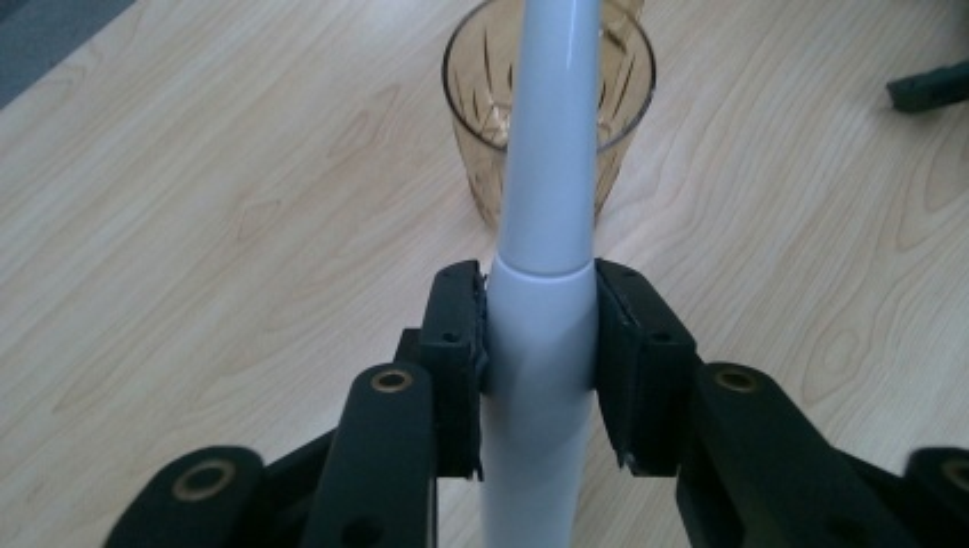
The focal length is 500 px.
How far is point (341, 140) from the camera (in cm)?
29.0
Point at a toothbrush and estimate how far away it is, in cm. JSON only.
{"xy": [542, 313], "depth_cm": 8.8}
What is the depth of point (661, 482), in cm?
22.9
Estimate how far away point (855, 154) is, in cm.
26.8
